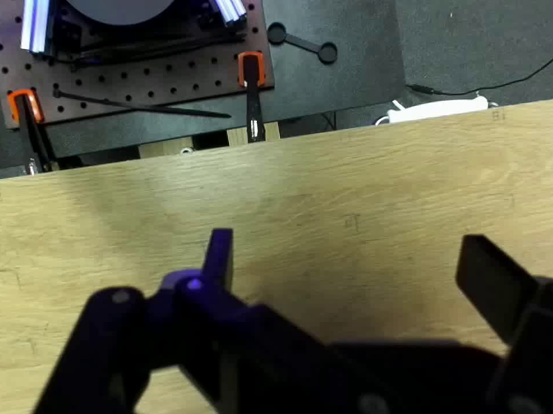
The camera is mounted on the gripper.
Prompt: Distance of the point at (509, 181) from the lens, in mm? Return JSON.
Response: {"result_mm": 360}

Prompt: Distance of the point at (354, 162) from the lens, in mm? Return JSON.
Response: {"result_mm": 347}

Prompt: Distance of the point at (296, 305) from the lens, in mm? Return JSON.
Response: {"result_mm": 354}

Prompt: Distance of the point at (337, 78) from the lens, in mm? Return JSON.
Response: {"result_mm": 506}

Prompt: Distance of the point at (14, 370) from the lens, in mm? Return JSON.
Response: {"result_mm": 339}

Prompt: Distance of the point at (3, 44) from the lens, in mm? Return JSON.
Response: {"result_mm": 463}

